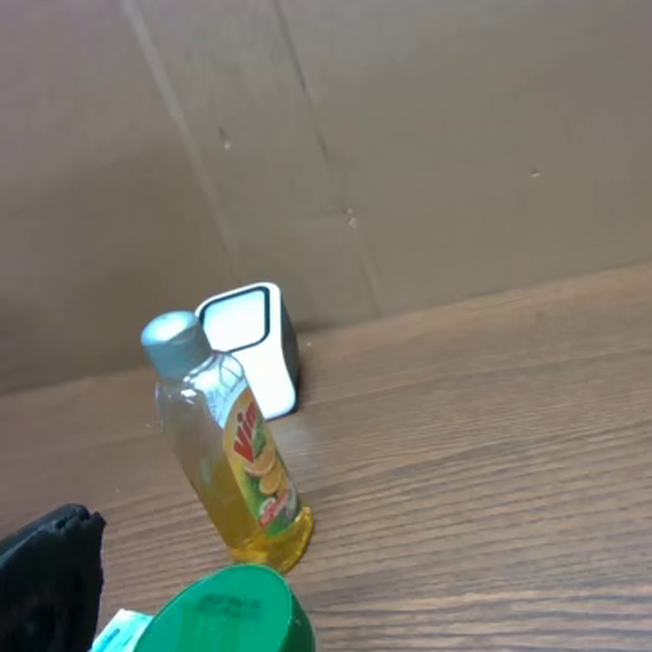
1. In a left-right flipped copy of this image, is the gripper to the right or left of the green-lidded jar near x=236, y=614? Format: JSON
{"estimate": "left"}
2. From the camera's point of view, which way should the gripper move to get away from the bottle near x=216, y=426, left or right? Format: JSON
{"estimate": "right"}
3. Reading the image from its top edge downward, does the bottle near x=216, y=426 come after the green-lidded jar near x=236, y=614? Format: JSON
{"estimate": "no"}
4. Where would the bottle near x=216, y=426 land, top or bottom, once the image is given a quarter-turn counterclockwise? Format: JSON
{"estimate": "bottom"}
